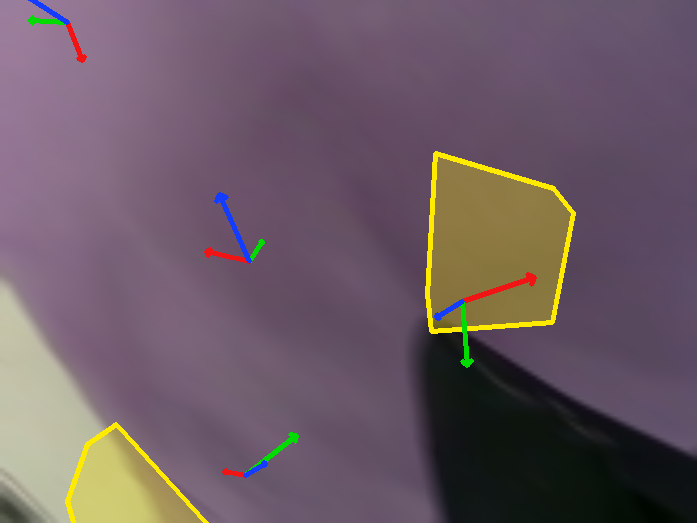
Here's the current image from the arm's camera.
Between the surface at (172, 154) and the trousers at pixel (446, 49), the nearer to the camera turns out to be the trousers at pixel (446, 49).
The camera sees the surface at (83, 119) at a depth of 18 centimetres.
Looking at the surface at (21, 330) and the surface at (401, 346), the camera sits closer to the surface at (401, 346).
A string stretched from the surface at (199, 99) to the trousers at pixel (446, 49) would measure 5 centimetres.
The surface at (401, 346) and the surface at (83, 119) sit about 8 centimetres from each other.
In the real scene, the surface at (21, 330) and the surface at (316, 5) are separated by 15 centimetres, point to point.
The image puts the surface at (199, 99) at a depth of 17 centimetres.
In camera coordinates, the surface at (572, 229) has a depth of 16 centimetres.
